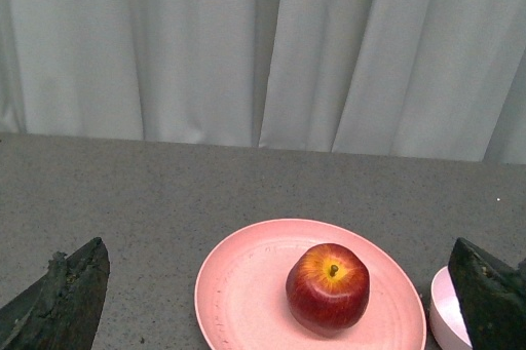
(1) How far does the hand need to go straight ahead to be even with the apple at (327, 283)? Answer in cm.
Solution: roughly 19.1 cm
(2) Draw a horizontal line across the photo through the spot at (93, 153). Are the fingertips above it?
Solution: no
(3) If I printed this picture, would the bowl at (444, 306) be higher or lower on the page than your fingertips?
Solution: lower
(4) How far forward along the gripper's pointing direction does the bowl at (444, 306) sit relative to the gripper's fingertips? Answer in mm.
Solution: roughly 214 mm
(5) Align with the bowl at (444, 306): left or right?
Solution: right
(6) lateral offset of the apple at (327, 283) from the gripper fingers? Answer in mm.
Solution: right: 71 mm
